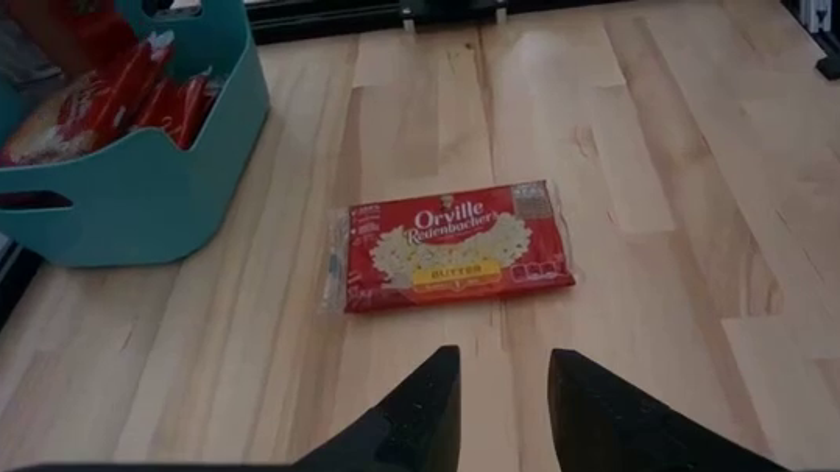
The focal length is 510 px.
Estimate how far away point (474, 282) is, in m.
0.348
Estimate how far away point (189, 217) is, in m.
0.383
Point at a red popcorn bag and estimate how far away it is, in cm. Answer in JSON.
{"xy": [460, 246], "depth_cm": 36.8}
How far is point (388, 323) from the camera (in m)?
0.347
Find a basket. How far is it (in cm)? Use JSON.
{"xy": [148, 189], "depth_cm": 34.5}
